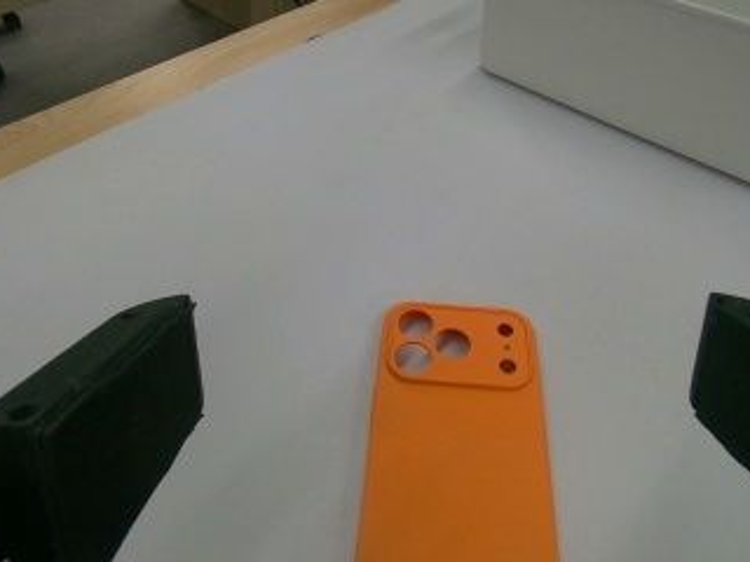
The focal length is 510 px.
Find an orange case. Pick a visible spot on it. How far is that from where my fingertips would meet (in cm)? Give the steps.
Where the fingertips would meet: at (437, 310), depth ≈ 11.2 cm
Orange case: at (458, 448), depth ≈ 20.9 cm
Ahead = object depth − fingertip depth = 20.9 − 11.2 = 9.7 cm
Right of the fingertips ≈ 1.8 cm
Down from the fingertips ≈ 6.3 cm
Total distance = √(ahead² + right² + down²) = √(9.7² + 1.8² + 6.3²) = 11.7 cm
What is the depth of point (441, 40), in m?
0.451
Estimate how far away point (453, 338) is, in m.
0.246
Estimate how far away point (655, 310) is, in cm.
26.7
